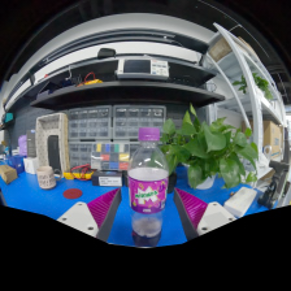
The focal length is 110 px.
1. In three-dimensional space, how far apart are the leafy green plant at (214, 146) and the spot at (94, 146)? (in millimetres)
Close to 515 mm.
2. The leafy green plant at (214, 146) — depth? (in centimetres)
I'd say 20.9 cm.
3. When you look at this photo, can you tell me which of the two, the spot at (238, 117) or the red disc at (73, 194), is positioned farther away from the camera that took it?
It would be the spot at (238, 117).
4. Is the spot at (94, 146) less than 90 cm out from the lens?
Yes
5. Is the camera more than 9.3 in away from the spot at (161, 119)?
Yes
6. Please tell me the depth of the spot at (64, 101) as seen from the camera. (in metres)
The depth is 0.553 m.
